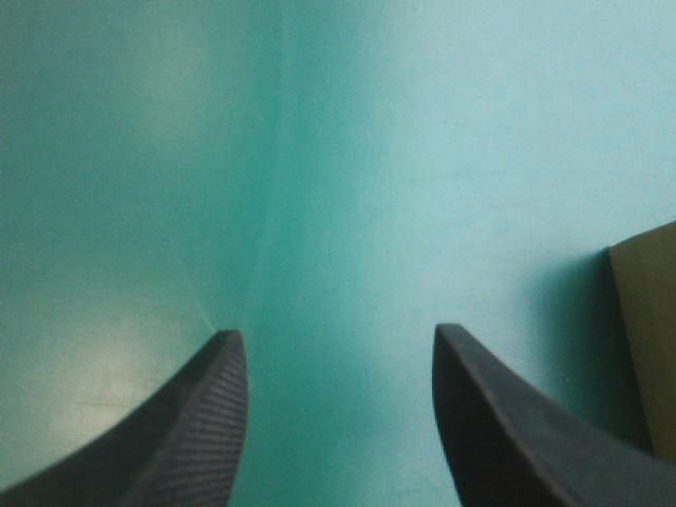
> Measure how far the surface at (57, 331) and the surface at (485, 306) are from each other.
0.218 m
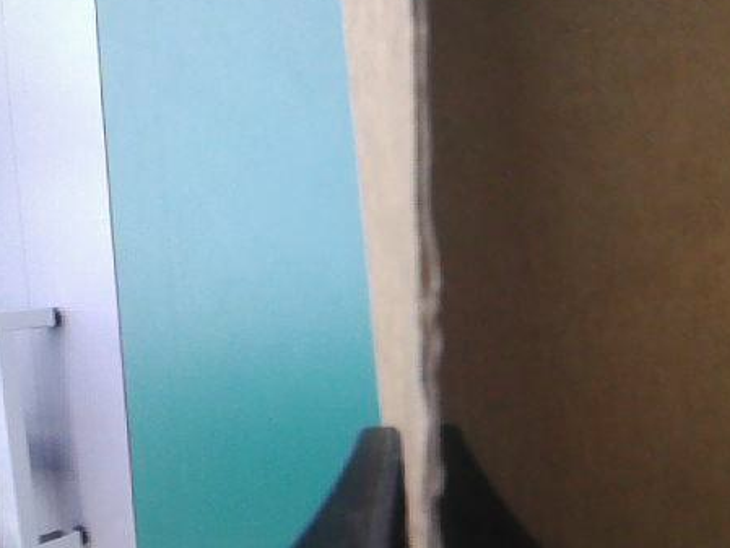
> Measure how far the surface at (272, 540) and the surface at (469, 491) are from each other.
0.352 m
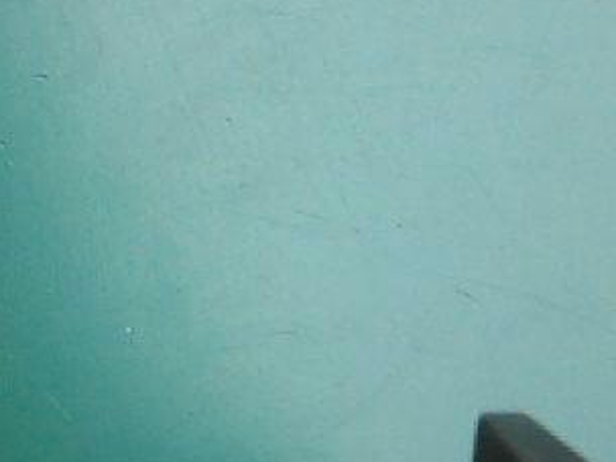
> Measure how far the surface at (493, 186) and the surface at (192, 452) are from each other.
0.136 m
